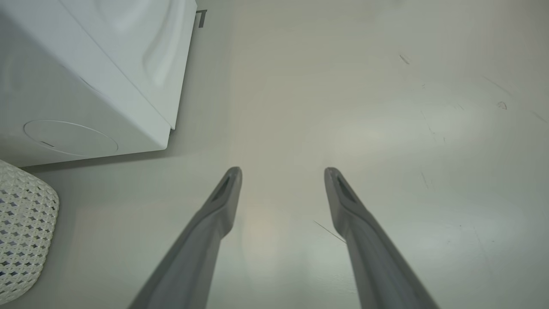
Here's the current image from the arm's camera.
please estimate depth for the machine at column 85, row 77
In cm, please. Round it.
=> 22 centimeters.
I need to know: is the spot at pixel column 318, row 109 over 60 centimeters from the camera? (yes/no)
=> No.
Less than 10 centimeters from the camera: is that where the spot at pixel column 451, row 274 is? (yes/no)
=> No.
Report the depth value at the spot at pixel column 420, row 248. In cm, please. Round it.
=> 29 centimeters.
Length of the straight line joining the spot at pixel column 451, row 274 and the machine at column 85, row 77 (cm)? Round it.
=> 50 centimeters.
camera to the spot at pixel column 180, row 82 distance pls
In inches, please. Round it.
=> 17 inches.
